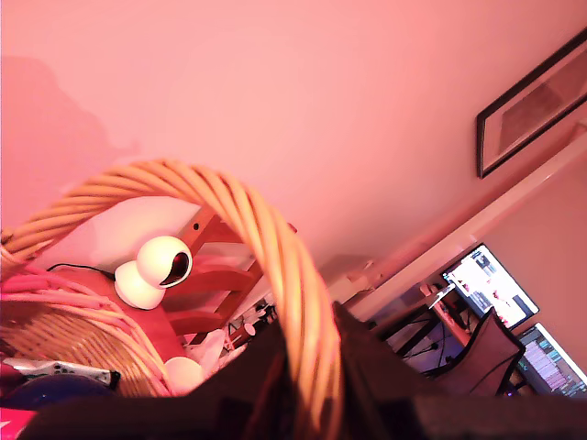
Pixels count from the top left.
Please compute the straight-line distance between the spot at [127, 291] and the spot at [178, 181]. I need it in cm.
57.6cm
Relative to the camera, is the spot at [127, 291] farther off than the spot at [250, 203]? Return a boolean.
true
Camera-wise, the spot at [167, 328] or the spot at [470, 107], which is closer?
the spot at [167, 328]
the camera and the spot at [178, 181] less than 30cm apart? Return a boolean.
true
